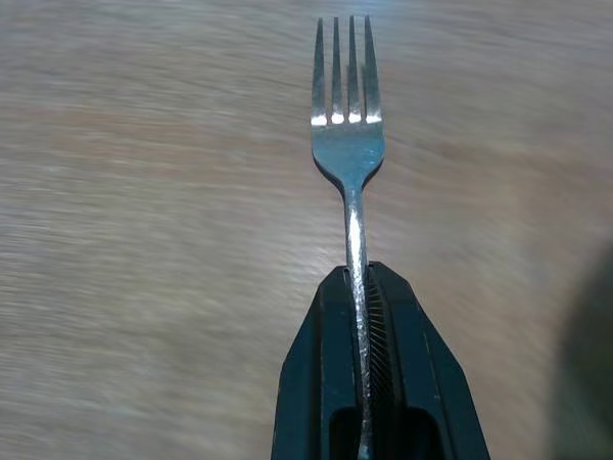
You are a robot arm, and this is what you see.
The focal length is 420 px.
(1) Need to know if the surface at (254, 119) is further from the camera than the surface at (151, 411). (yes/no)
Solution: yes
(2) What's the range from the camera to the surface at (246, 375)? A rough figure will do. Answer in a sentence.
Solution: The distance from the camera to the surface at (246, 375) is 103 mm.
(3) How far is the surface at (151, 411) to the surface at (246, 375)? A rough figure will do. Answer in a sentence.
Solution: As the crow flies, the surface at (151, 411) to the surface at (246, 375) is 24 mm.
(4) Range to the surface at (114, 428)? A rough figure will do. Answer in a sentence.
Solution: From the look of it, the surface at (114, 428) is 100 mm from the camera.
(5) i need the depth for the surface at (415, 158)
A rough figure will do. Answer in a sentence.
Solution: Measured from the camera, the surface at (415, 158) is 121 mm away.
